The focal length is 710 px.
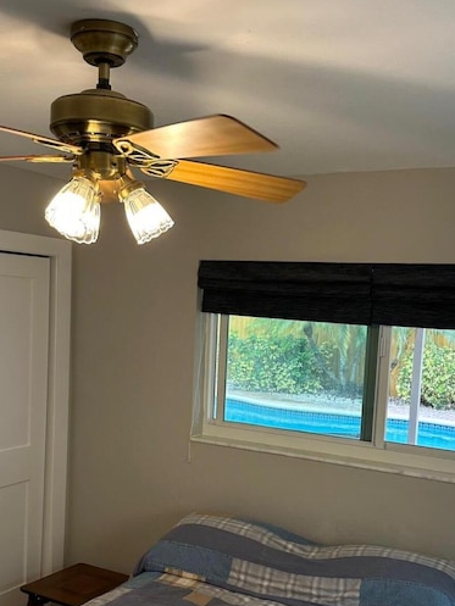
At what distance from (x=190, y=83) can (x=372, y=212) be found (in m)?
1.25

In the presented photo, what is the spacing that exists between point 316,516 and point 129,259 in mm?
1533

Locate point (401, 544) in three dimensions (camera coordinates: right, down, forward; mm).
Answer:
(720, 995, 2834)

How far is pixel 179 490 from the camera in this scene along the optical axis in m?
3.37

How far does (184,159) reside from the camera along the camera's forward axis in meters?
1.66

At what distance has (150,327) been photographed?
3.48m

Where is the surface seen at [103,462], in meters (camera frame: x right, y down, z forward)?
(-0.64, 0.82, 3.60)

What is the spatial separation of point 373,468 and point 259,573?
25.2 inches

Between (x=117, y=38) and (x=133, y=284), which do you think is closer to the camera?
(x=117, y=38)

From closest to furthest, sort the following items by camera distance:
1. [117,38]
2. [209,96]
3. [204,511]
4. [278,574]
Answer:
[117,38]
[209,96]
[278,574]
[204,511]

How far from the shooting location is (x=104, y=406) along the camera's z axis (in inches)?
142

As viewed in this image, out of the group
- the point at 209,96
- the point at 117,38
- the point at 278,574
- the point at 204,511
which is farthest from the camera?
the point at 204,511

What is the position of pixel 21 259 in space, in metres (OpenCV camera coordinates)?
(-0.98, -0.20, 3.44)

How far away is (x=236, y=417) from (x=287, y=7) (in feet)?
7.47

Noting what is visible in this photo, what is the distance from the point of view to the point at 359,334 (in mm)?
3097

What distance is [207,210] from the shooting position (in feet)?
11.0

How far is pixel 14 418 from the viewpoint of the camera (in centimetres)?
346

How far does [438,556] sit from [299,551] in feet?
1.83

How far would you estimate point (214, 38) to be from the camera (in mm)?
1618

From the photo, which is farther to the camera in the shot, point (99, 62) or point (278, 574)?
point (278, 574)

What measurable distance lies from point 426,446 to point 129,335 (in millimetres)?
1520

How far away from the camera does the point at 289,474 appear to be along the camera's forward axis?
309 centimetres

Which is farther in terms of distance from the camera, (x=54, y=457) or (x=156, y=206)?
(x=54, y=457)
